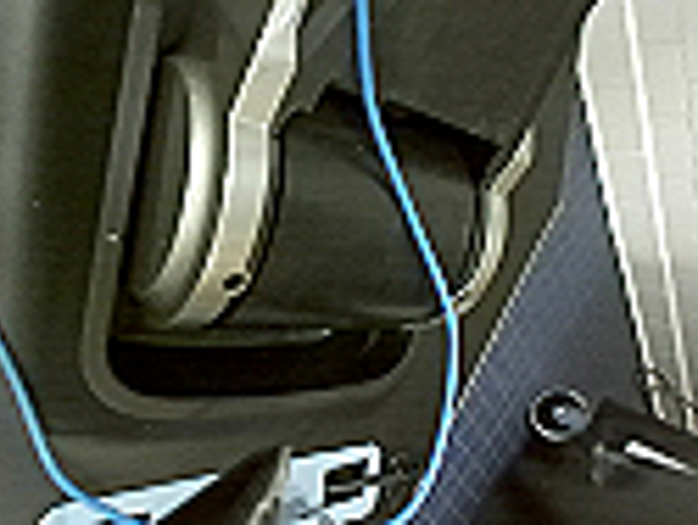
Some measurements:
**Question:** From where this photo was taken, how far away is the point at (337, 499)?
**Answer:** 13.4 inches

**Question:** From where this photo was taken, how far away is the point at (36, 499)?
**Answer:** 8.9 inches

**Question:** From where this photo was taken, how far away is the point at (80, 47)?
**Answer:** 8.3 inches

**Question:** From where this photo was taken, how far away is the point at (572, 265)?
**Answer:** 50.0 inches

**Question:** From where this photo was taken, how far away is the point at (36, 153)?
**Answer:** 8.4 inches

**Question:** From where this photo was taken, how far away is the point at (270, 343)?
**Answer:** 12.8 inches

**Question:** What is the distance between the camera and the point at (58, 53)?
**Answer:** 8.4 inches

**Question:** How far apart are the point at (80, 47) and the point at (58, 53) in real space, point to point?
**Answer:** 0.4 inches

